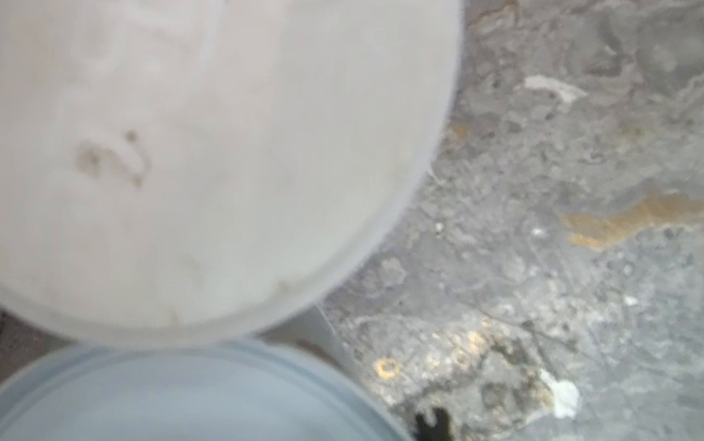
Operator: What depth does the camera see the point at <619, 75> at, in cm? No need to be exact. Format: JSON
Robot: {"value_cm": 14}
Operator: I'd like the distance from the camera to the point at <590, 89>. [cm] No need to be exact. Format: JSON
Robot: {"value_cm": 14}
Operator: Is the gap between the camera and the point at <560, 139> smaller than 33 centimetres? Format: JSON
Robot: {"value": true}
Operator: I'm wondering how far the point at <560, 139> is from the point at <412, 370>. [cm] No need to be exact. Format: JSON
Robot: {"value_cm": 6}
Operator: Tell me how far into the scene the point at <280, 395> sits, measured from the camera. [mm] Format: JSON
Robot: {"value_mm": 72}
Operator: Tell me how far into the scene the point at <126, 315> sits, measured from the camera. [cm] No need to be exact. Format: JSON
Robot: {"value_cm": 5}
